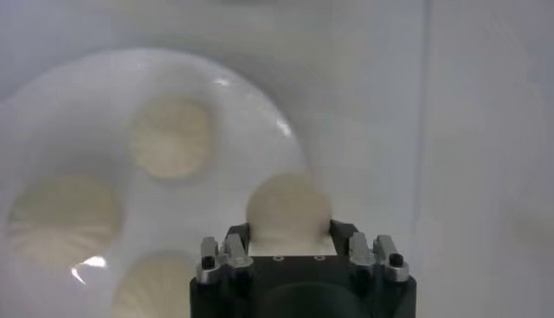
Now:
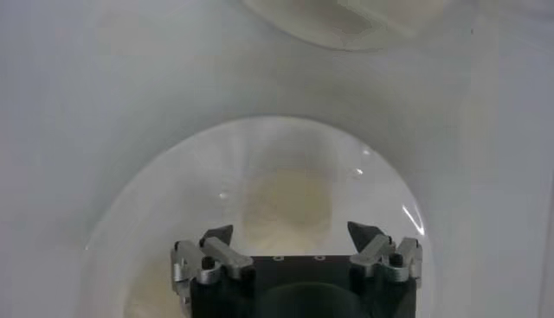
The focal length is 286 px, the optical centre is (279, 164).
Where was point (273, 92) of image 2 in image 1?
[158, 35]
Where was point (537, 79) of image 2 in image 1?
[399, 38]
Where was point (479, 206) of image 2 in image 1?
[355, 141]
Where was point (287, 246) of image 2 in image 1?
[177, 171]
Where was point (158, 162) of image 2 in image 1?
[38, 84]
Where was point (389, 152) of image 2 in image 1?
[271, 92]
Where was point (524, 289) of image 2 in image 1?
[398, 212]
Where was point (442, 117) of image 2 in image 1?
[318, 64]
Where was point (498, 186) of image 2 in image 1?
[371, 124]
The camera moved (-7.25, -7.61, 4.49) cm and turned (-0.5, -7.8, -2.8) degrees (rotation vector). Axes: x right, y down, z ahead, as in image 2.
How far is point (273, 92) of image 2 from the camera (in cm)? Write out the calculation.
Match in image 1: (158, 35)
Lens distortion: small
Corrected for the turn = (158, 35) rotated by (0.5, 7.8, 2.8) degrees = (207, 33)
Shift in x = 207 - 273 = -66 px
Pixels from centre = 207 - 279 = -72 px
Depth = (focal length · move right - pixels from centre · move ahead) / shift = (286 · (-7.25) - (-72) · 4.49) / (-66) = (-2073.5 - (-323.28)) / (-66) = -1750.22 / (-66) = 26.5 cm
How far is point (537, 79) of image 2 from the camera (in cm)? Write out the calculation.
Match in image 1: (399, 38)
Lens distortion: small
Corrected for the turn = (399, 38) rotated by (0.5, 7.8, 2.8) degrees = (455, 33)
Shift in x = 455 - 537 = -82 px
Pixels from centre = 455 - 279 = 176 px
Depth = (focal length · move right - pixels from centre · move ahead) / shift = (286 · (-7.25) - 176 · 4.49) / (-82) = (-2073.5 - 790.24) / (-82) = -2863.74 / (-82) = 34.9 cm
